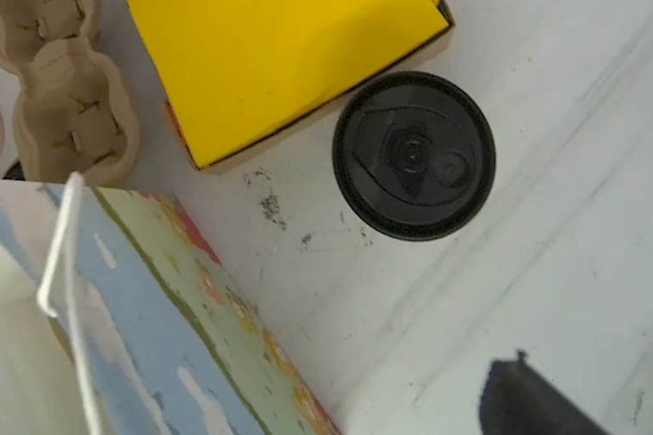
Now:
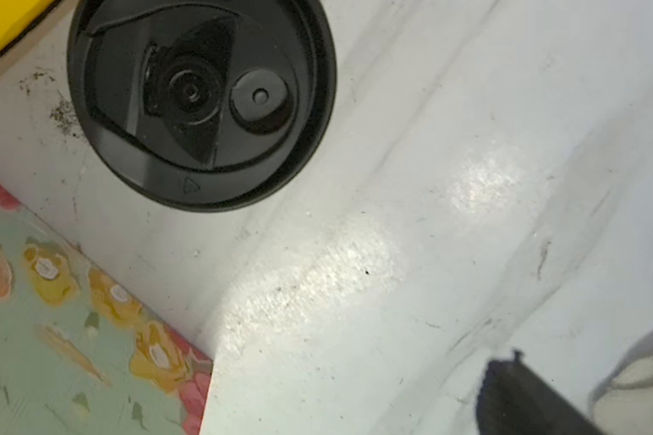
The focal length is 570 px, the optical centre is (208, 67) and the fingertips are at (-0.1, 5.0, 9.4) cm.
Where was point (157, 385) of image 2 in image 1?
[309, 424]
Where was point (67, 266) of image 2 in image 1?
[249, 316]
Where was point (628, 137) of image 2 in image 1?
out of view
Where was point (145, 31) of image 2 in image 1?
[391, 117]
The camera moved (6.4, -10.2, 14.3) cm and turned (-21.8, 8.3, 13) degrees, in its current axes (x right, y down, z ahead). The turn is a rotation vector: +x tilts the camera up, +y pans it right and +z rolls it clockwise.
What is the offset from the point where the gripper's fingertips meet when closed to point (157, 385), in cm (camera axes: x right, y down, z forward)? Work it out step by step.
In image 1: (309, 424)
Lens distortion: small
Without the rotation = (309, 424) rotated by (21.8, -8.3, -13) degrees = (261, 150)
Parallax in y = 150 − 385 = -235 px
Pixels from centre = 150 − 67 = 83 px
Depth = (focal length × move down − pixels from centre × move ahead) / parallax = (570 × (-10.2) − 83 × 14.3) / (-235) = (-5814 − 1186.9) / (-235) = -7000.9 / (-235) = 29.8 cm
Right of the camera ≈ -2.7 cm
Down from the camera ≈ 15.6 cm
From the fingertips = (right, down, depth) − fingertips = (-2.7, 15.6, 29.8) − (-0.1, 5.0, 9.4) = (-2.6, 10.6, 20.4) cm
Between the fingers? no
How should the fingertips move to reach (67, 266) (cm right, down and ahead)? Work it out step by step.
In image 1: (249, 316)
Lens distortion: small
Without the rotation = (249, 316) rotated by (21.8, -8.3, -13) degrees = (193, 81)
Parallax in y = 81 − 266 = -185 px
Pixels from centre = 81 − 67 = 14 px
Depth = (focal length × move down − pixels from centre × move ahead) / parallax = (570 × (-10.2) − 14 × 14.3) / (-185) = (-5814 − 200.2) / (-185) = -6014.2 / (-185) = 32.5 cm
Right of the camera ≈ -8.1 cm
Down from the camera ≈ 10.6 cm
From the fingertips = (right, down, depth) − fingertips = (-8.1, 10.6, 32.5) − (-0.1, 5.0, 9.4) = (-8.0, 5.6, 23.1) cm
Between the fingers? no
